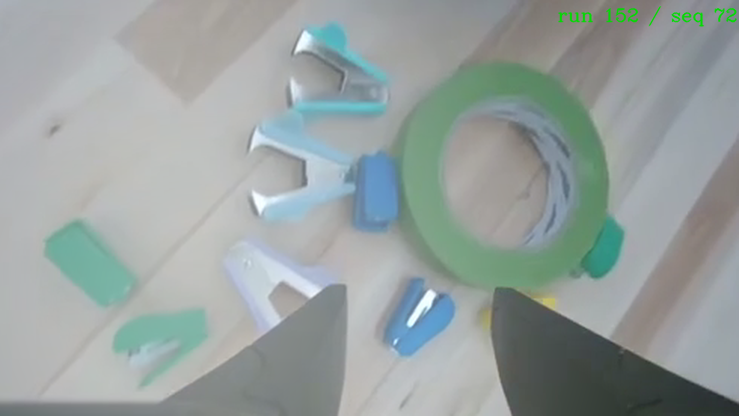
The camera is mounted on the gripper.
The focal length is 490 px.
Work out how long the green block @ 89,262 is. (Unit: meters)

Around 0.040 meters, longest side.

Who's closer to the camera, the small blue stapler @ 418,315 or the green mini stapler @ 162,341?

The green mini stapler is closer to the camera.

